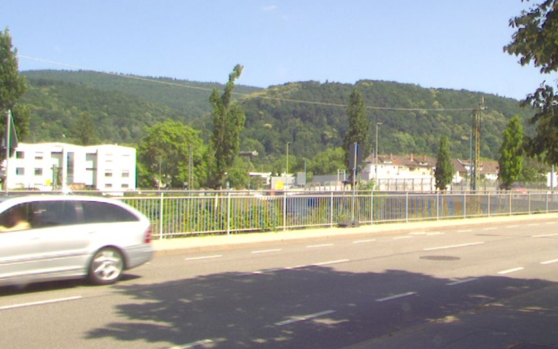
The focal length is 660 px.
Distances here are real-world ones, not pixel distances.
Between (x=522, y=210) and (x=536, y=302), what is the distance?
29085 mm

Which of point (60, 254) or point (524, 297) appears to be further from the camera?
point (60, 254)

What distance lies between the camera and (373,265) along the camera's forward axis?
12.9m

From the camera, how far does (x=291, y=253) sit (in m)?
15.8

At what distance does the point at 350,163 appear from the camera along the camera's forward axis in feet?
89.9

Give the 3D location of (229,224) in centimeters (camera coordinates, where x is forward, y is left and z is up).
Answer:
(2058, 147, -148)

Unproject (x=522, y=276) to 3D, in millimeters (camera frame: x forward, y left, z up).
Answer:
(11514, -4409, -1779)

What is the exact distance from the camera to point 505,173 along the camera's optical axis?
37148mm

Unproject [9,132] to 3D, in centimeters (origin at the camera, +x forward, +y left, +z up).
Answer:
(1554, 597, 89)

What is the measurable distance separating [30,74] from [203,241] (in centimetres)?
601

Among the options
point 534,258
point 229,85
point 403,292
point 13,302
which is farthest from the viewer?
point 229,85

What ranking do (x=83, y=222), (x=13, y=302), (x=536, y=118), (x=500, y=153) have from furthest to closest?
(x=500, y=153) > (x=83, y=222) > (x=13, y=302) > (x=536, y=118)

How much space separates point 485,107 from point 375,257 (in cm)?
4121

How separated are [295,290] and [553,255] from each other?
805 centimetres

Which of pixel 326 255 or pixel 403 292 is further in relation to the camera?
pixel 326 255

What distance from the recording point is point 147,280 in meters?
11.0

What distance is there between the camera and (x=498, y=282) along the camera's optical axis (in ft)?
34.7

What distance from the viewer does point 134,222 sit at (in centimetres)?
1110

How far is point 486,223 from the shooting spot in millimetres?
27999

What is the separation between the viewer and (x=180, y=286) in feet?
33.2

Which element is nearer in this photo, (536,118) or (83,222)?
(536,118)

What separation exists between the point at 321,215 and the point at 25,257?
58.5ft

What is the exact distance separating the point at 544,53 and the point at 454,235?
58.4ft
